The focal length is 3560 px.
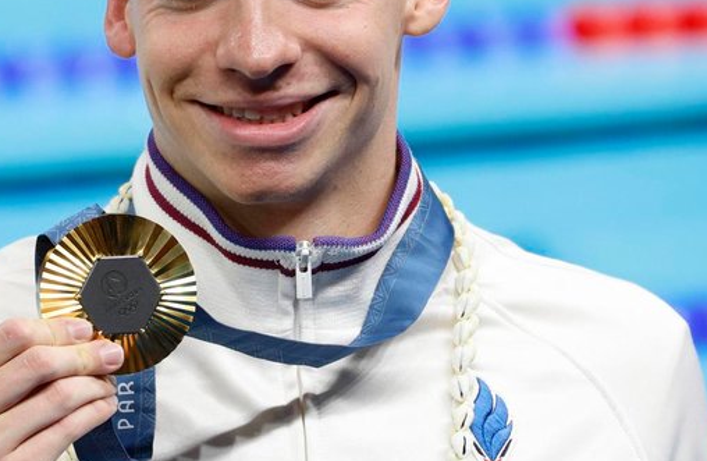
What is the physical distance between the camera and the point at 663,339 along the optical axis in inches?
127

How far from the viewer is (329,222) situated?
305 cm

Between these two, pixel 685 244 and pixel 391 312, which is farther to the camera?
pixel 685 244

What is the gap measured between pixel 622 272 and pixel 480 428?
4.89 metres

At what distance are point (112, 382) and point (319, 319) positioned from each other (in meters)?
0.44

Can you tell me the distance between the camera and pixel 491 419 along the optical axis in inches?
121

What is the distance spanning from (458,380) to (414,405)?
0.04 metres

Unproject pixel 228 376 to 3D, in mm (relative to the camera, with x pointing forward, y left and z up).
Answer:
(2985, 104, -122)

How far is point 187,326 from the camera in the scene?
2.74 metres

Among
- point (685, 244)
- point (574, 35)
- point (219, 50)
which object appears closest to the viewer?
point (219, 50)

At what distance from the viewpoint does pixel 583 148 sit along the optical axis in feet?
29.4

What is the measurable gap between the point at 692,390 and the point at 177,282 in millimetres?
660

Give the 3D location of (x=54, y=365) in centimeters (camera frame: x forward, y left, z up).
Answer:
(249, 21, -9)

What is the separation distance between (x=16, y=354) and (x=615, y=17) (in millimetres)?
7405

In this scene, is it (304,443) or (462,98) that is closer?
(304,443)

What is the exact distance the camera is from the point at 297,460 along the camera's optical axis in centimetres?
297

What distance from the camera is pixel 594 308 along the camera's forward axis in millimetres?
3225

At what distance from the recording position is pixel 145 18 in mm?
2894

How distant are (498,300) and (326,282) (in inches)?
9.3

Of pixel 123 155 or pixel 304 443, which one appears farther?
pixel 123 155

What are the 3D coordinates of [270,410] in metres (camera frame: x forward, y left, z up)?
(2.99, 0.07, -0.15)

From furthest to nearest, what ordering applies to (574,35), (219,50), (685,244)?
1. (574,35)
2. (685,244)
3. (219,50)

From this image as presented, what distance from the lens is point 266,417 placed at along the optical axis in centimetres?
299
